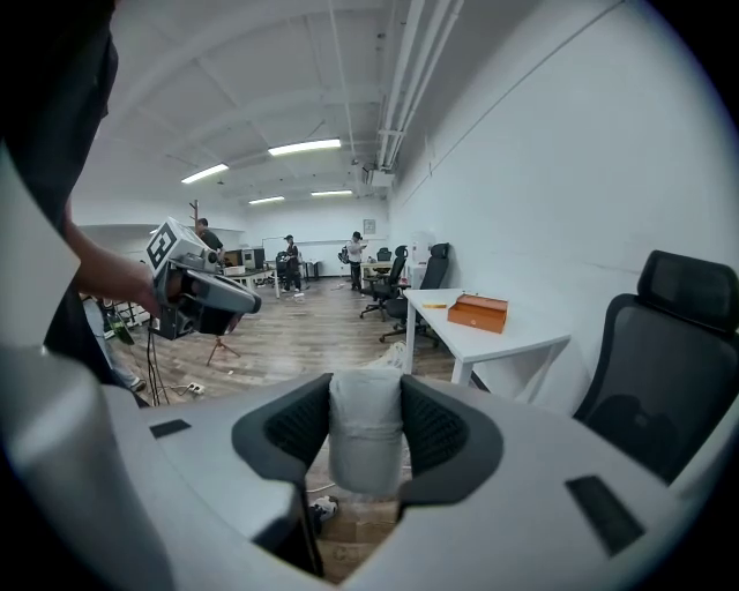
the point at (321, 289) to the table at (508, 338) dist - 15.6 ft
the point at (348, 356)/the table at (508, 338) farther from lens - the point at (348, 356)
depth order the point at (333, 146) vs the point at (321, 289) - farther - the point at (321, 289)
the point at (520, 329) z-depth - 2.0 ft
